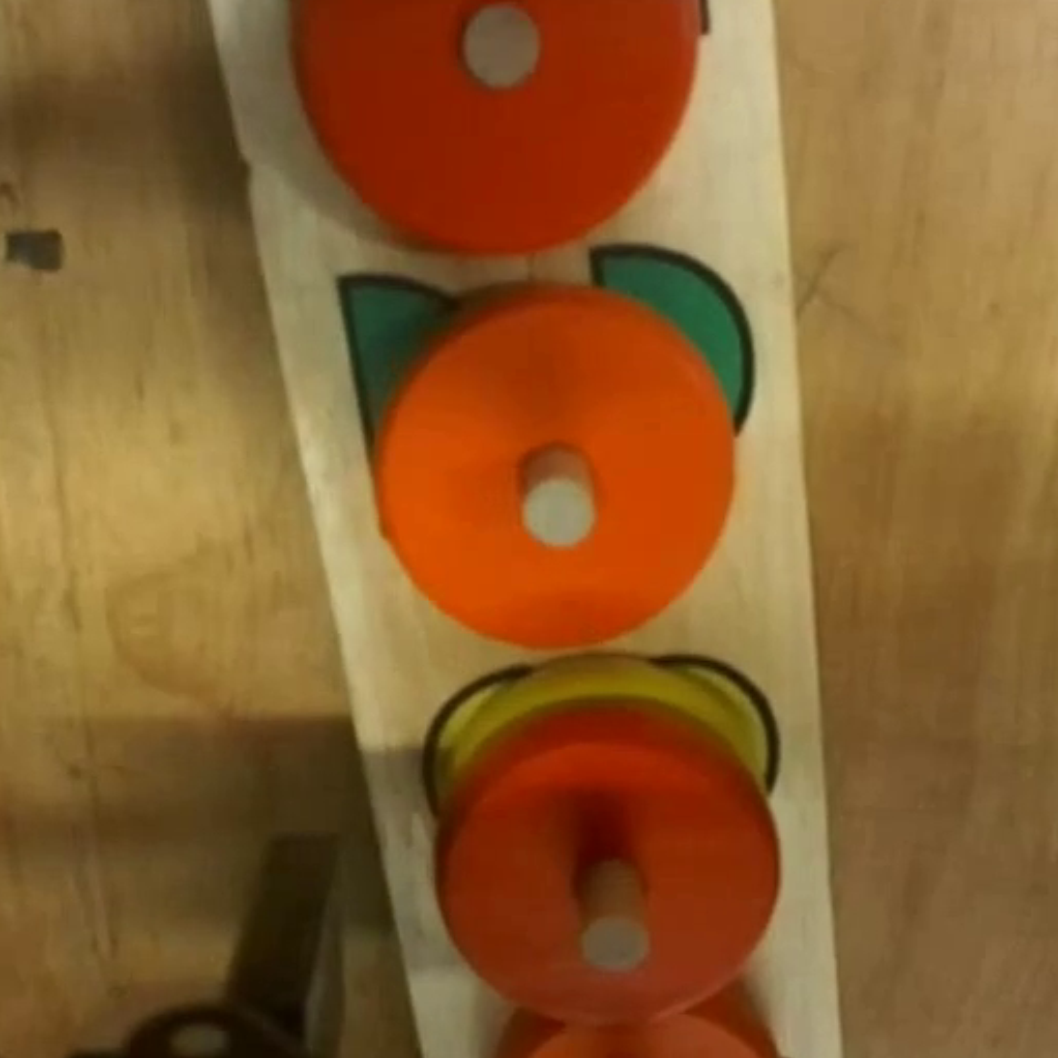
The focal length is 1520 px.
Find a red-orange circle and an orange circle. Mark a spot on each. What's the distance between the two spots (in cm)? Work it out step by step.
Red-orange circle: pixel (613, 783), depth ≈ 15.3 cm
Orange circle: pixel (557, 369), depth ≈ 14.5 cm
Gap in the image plane ≈ 4.1 cm
Depth gap = 15.3 − 14.5 = 0.8 cm
Distance = √(gap in the image plane² + depth gap²) = √(4.1² + 0.8²) = 4.2 cm
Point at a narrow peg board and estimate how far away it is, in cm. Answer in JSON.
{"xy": [704, 214], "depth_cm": 15.8}
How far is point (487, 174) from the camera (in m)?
0.139
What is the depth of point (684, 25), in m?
0.132
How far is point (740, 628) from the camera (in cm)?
17.6
